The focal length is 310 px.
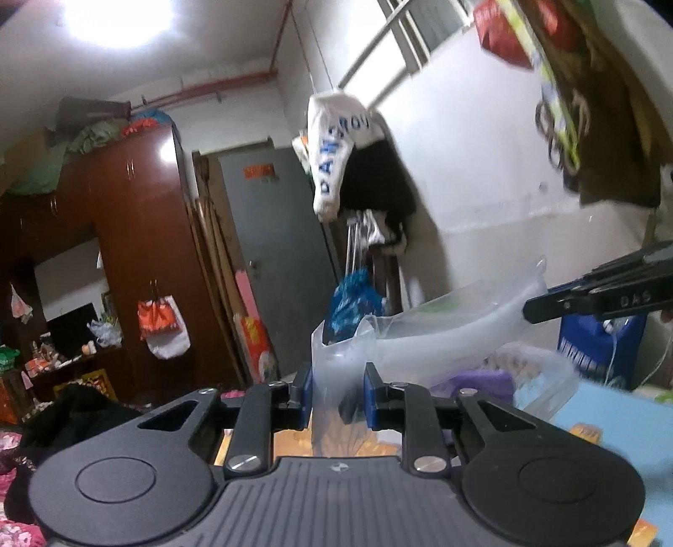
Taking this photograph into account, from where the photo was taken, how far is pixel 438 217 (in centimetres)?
123.1

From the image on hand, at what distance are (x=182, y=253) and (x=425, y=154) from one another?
174.6cm

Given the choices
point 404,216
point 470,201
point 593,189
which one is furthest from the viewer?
point 404,216

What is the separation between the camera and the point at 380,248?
4.985 ft

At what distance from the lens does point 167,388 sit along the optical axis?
6.822 ft

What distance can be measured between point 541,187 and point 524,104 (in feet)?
0.837

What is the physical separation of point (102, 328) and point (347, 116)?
7.494 feet

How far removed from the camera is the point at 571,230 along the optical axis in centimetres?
67.9

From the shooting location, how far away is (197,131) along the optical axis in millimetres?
2422

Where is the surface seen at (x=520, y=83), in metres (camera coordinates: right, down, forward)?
(0.532, -0.628, 0.633)

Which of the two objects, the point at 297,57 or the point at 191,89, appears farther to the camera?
the point at 191,89

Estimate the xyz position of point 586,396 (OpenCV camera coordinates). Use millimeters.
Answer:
(353, 137, 328)

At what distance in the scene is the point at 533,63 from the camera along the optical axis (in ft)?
1.217

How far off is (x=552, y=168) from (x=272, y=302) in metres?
2.259

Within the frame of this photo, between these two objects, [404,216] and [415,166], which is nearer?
[415,166]

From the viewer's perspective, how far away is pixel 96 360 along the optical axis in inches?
74.49

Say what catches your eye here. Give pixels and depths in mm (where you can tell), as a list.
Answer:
- grey door (269, 253): 2549 mm
- clear plastic bag (420, 338)

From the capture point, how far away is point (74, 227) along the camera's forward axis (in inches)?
68.22
